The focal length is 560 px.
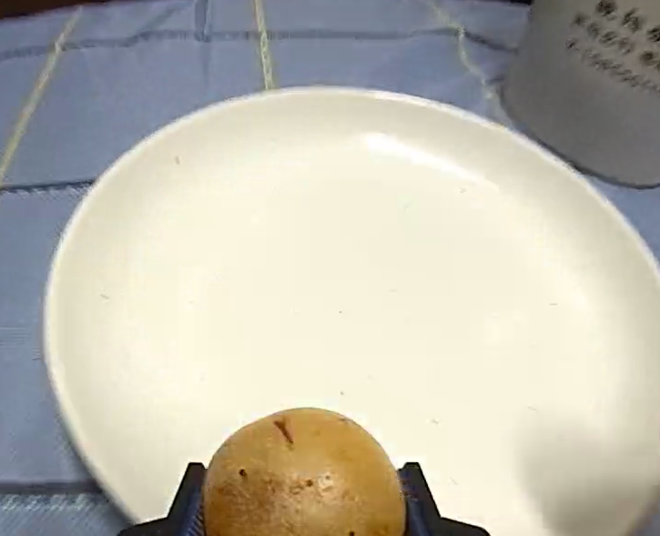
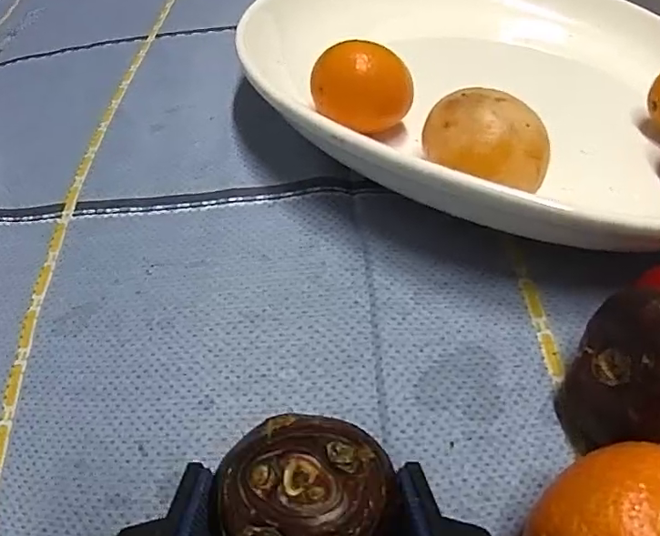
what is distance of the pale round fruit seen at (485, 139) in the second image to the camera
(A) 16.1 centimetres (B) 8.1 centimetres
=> A
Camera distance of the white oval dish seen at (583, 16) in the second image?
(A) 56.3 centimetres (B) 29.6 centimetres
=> B
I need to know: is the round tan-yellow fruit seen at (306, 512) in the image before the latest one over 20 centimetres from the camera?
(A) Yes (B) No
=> B
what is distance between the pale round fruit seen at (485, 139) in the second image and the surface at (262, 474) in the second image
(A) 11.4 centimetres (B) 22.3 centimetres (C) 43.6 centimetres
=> A
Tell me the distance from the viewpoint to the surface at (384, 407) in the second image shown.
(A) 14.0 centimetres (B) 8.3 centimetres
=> A
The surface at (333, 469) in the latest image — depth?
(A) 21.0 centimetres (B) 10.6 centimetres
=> B
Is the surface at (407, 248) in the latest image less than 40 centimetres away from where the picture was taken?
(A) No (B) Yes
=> B
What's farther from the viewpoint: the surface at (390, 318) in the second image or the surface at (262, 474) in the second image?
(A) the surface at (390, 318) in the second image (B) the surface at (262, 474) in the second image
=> A
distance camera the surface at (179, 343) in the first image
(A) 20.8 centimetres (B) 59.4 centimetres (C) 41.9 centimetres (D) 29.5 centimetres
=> A
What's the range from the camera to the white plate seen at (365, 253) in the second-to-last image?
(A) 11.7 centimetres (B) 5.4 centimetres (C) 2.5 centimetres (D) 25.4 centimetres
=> D
